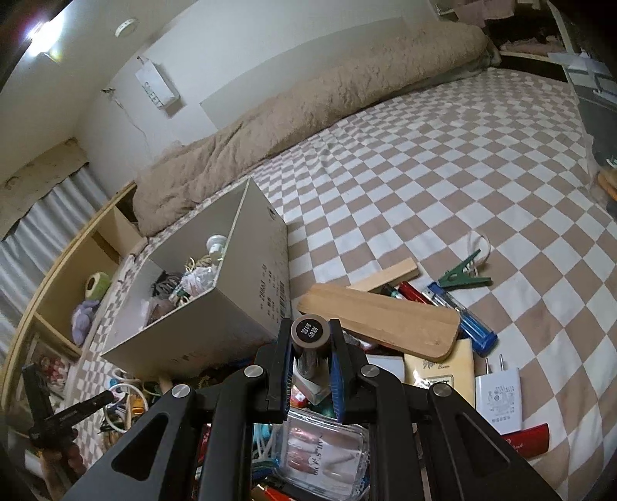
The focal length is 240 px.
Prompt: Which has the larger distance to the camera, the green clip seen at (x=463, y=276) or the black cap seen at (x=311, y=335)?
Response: the green clip

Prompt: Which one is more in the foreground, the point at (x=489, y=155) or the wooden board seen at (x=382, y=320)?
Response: the wooden board seen at (x=382, y=320)

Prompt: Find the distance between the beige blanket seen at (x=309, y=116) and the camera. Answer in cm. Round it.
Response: 75 cm

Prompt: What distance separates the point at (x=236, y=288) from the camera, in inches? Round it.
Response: 8 in

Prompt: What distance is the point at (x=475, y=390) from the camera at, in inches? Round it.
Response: 5 in

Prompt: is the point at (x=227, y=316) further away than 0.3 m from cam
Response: no

